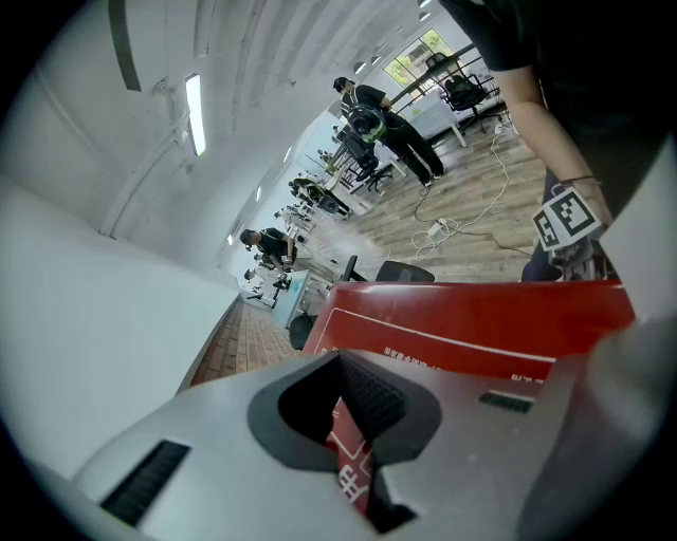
Question: Say the depth of the spot at pixel (376, 164). Report lengths in feet. Leave out the unit.
Answer: 10.1

Question: How far is the spot at pixel (235, 180) from where the picture was taken, in feet? Leave out the unit.
Answer: 8.3

Question: Given the spot at pixel (324, 246) and the spot at pixel (440, 321), return the one farther from the camera.
Answer: spot at pixel (324, 246)

Question: Can you tell if the spot at pixel (240, 153) is more than 3 ft away from the camera? (Y/N)
Answer: Y

